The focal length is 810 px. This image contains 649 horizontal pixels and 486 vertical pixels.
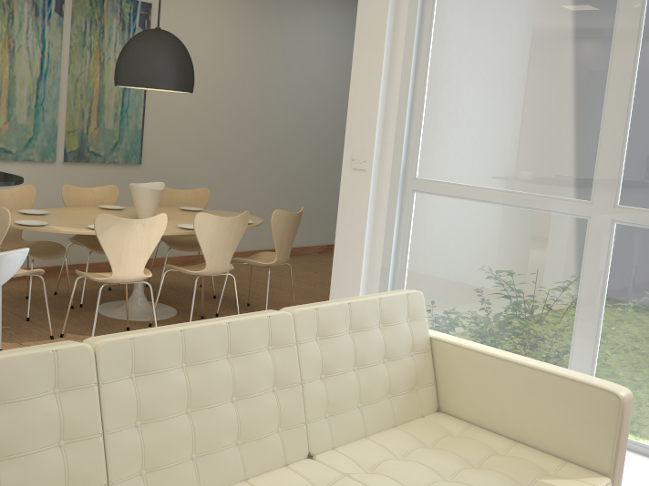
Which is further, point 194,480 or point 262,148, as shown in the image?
point 262,148

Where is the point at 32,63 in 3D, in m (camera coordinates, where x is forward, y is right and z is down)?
(6.60, -2.44, -1.50)

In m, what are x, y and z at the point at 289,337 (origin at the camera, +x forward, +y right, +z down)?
(2.74, -0.12, 0.32)

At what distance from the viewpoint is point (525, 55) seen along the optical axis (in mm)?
4653

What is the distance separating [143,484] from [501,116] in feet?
10.8

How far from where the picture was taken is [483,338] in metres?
4.93

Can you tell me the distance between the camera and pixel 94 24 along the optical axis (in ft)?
22.9

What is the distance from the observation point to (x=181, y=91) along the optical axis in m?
5.84

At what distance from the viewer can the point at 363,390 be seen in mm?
2993

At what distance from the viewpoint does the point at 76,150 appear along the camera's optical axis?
7049 millimetres

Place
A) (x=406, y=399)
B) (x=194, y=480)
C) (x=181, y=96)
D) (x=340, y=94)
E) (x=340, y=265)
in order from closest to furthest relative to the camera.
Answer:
(x=194, y=480) < (x=406, y=399) < (x=340, y=265) < (x=181, y=96) < (x=340, y=94)

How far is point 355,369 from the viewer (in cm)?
299

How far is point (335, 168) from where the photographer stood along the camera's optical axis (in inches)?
384

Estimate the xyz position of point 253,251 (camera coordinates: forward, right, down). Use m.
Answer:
(8.93, -0.79, 0.09)

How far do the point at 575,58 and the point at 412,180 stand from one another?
4.13ft

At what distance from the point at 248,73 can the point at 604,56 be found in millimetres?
4763

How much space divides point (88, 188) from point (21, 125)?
799 millimetres

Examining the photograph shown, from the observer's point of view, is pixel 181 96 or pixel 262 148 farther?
pixel 262 148

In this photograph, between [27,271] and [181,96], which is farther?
[181,96]

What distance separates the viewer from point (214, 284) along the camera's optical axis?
747cm

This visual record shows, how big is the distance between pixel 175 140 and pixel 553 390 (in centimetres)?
561

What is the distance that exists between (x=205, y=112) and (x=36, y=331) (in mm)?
3385

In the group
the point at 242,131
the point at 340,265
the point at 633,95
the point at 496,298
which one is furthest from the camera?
the point at 242,131
